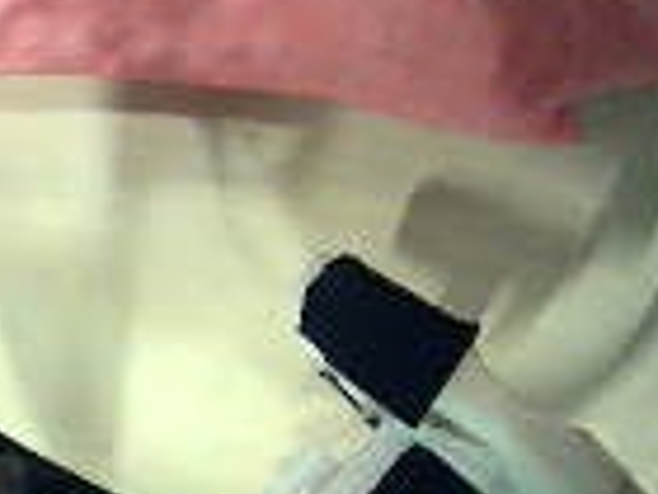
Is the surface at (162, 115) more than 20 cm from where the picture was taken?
No.
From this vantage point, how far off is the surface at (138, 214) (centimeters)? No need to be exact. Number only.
11
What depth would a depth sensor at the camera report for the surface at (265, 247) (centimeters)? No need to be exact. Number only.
11
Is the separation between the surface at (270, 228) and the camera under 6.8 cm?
No.
